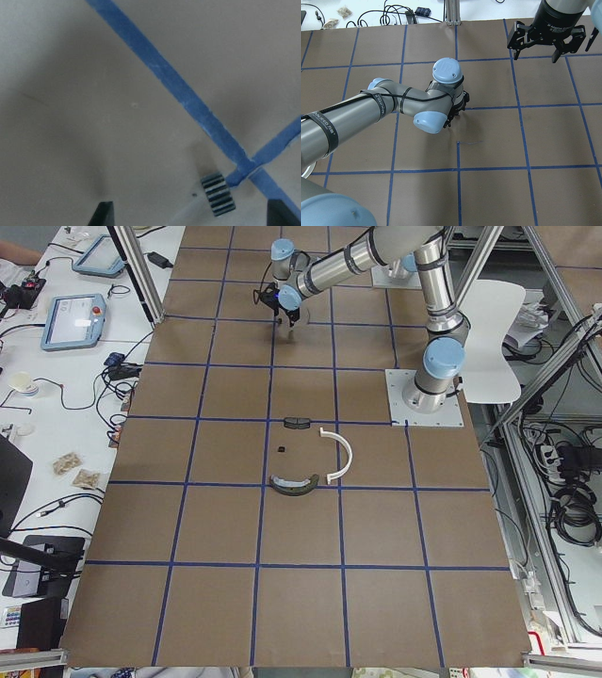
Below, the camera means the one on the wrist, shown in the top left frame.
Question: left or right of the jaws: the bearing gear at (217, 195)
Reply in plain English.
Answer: With respect to the fingers, the bearing gear at (217, 195) is located on the right.

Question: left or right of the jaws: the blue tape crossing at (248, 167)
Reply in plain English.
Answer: With respect to the fingers, the blue tape crossing at (248, 167) is located on the right.

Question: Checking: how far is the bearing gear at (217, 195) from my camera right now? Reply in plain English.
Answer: Seen from the camera, the bearing gear at (217, 195) lies at a depth of 0.151 metres.

